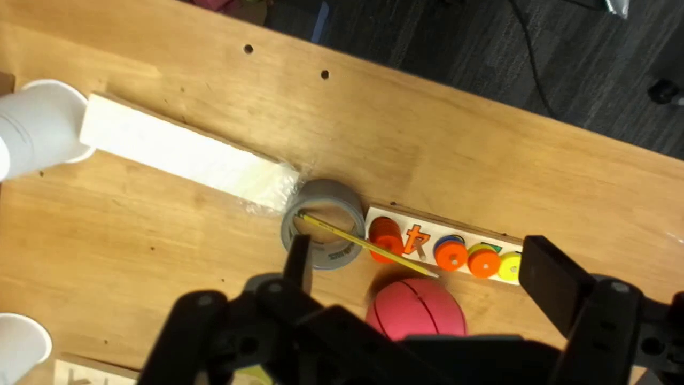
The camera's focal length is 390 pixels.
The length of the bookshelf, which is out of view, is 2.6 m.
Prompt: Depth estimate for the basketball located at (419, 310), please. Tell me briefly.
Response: In this image, the depth of the basketball located at (419, 310) is roughly 0.415 m.

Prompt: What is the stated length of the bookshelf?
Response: 2.6 m

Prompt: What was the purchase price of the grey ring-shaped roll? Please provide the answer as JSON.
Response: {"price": null, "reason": "The price cannot be determined from the photo."}

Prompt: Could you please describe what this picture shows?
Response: The picture shows a wooden table seen from above, holding a roll of grey tape, a pencil, a pinkish-red ball, white cups and a board with colourful pieces, with black gripper parts in the foreground.

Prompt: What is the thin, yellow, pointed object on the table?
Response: A pencil

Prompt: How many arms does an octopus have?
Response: An octopus has eight arms.

